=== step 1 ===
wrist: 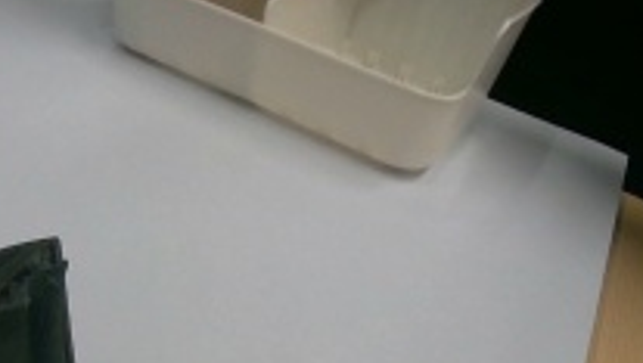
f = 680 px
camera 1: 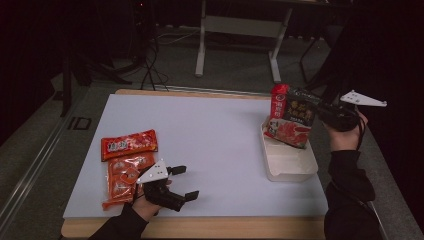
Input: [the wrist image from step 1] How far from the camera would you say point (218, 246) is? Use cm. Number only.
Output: 28.0
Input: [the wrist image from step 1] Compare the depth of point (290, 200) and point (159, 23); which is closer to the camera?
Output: point (290, 200)
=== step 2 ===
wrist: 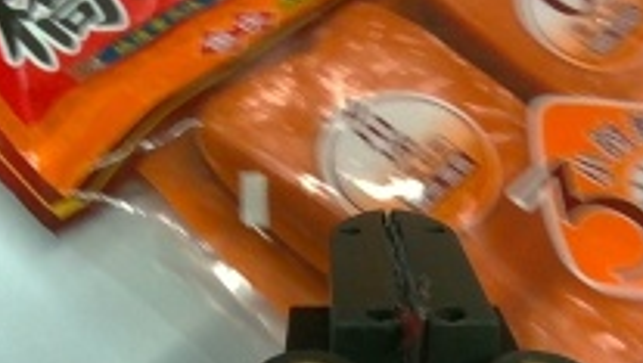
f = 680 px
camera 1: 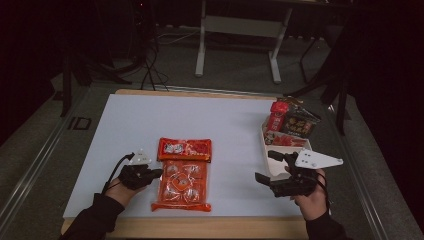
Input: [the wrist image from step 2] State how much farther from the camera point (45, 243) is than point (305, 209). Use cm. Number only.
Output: 2.3
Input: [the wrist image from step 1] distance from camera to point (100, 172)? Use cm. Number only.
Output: 30.4
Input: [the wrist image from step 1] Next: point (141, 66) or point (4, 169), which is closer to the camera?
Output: point (4, 169)
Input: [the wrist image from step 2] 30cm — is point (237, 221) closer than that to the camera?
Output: Yep
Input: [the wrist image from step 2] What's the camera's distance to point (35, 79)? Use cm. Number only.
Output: 14.9
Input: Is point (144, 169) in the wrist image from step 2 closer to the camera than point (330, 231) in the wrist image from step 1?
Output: Yep
